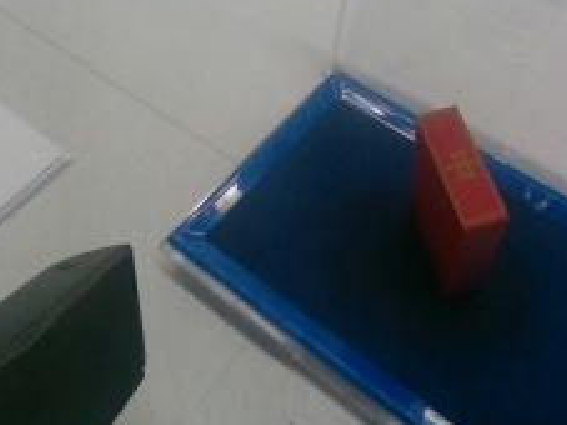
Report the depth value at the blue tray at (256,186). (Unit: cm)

Around 17 cm.

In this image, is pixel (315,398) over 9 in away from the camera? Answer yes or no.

No.

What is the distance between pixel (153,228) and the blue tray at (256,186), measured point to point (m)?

It comes to 0.04 m.

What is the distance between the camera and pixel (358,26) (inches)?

Close to 9 in.

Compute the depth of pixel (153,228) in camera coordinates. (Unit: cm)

Depth: 19 cm.

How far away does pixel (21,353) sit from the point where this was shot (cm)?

Looks like 6 cm.

